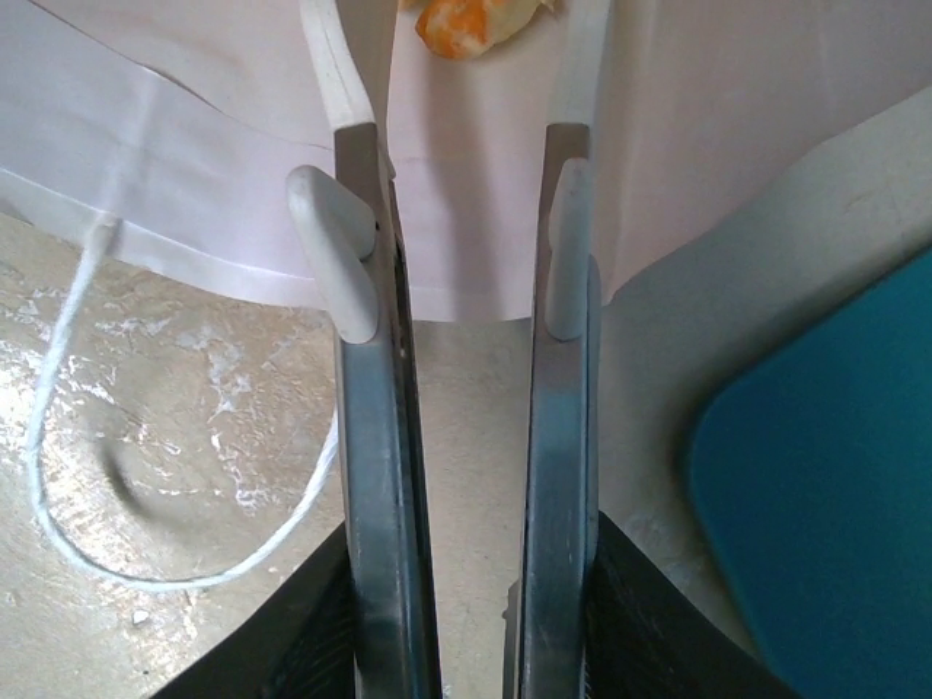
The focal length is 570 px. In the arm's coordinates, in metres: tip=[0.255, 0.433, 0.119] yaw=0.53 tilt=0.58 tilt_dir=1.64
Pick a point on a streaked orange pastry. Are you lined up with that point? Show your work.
Streaked orange pastry: pixel (457, 37)
Going straight down, the gripper lands at: (475, 540)
Error right in the picture ≈ 0.022 m (measured parallel to the ground, though from here the point appears left of the landing spot)
Error up in the picture ≈ 0.142 m
Picture right, in the arm's axes = (cos(yaw), sin(yaw)) = (cos(0.53), sin(0.53)) = (0.863, 0.506)
Picture up, in the arm's axes = (-sin(yaw), cos(yaw)) = (-0.506, 0.863)
Move = error right * picture right + error up * picture up = 0.022 * (0.863, 0.506) + 0.142 * (-0.506, 0.863) = (-0.053, 0.134) m
Goal = tip + move = (0.255, 0.433) + (-0.053, 0.134) = (0.202, 0.567) m
Distance to move = sqrt((-0.053)^2 + 0.134^2) = 0.144 m
Lined up (within 0.02 m)? 0.144 >= 0.02, so no
